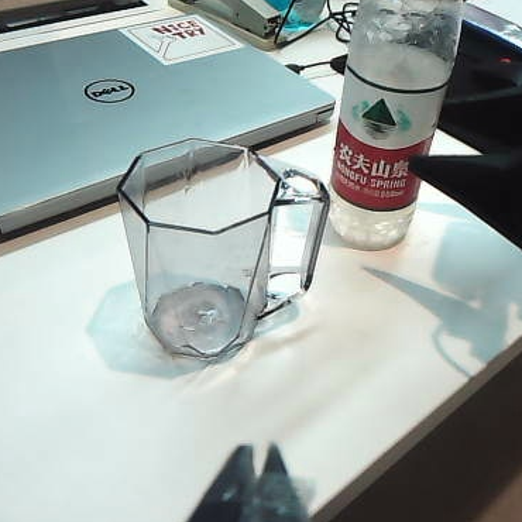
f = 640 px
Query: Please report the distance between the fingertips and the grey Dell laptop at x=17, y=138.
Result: 44.1 cm
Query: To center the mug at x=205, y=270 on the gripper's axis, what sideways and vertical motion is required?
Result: left: 4.8 cm, down: 9.5 cm
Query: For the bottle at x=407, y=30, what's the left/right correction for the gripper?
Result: right: 5.5 cm
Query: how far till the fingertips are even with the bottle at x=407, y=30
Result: 29.8 cm
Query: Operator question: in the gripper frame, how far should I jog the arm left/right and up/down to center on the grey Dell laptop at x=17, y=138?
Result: left: 21.5 cm, down: 10.0 cm
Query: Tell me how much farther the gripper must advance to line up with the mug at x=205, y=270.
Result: 19.3 cm
